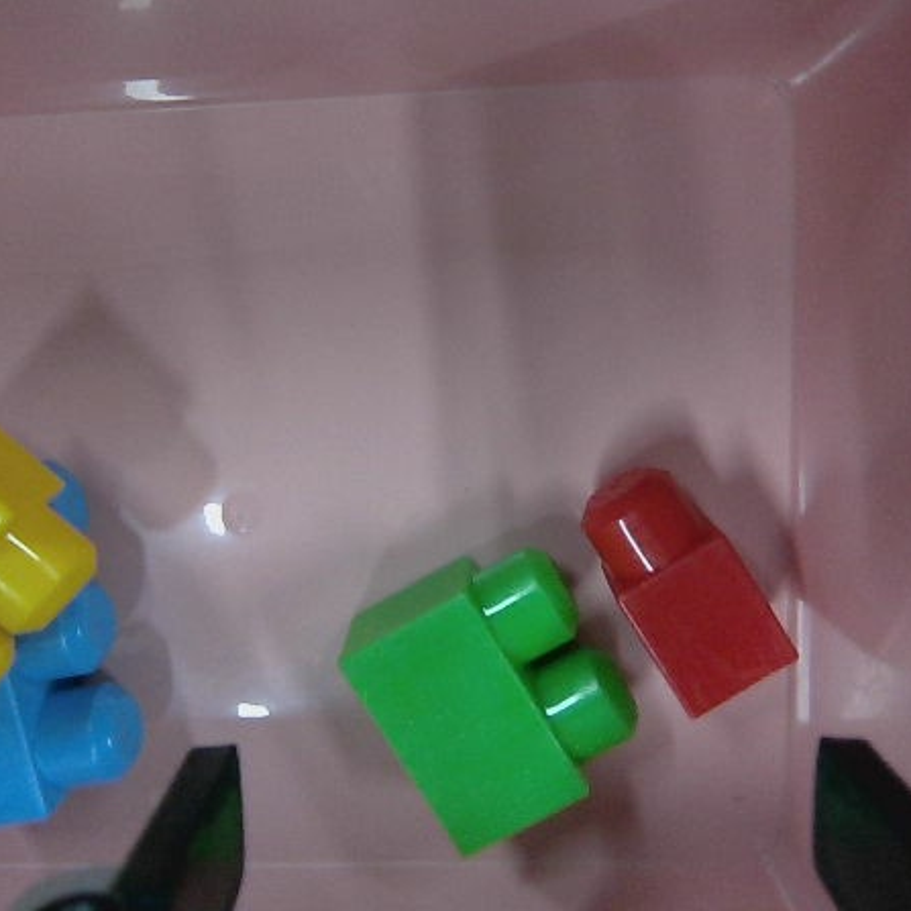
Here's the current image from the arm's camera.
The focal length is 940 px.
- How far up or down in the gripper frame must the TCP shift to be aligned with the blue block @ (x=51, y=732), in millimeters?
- Down by 29mm
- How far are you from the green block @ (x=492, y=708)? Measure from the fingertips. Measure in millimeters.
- 75mm
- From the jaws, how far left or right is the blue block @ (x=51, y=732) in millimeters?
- Left by 116mm
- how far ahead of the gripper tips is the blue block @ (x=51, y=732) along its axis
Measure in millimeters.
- 81mm
